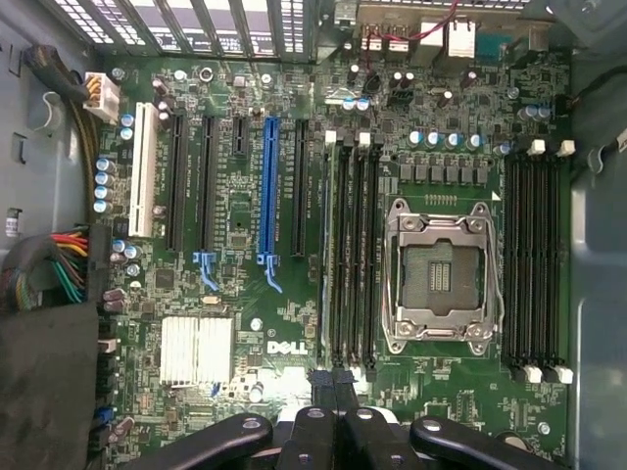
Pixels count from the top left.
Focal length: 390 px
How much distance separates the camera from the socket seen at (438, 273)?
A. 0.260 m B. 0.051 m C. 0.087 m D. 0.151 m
A.

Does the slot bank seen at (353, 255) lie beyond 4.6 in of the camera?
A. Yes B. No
A.

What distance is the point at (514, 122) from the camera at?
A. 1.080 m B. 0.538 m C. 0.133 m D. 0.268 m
D.

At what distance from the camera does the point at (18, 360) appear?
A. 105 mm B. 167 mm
B.

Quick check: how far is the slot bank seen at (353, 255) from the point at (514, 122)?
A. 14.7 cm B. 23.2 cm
A.

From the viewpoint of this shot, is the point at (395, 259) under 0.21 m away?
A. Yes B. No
B.

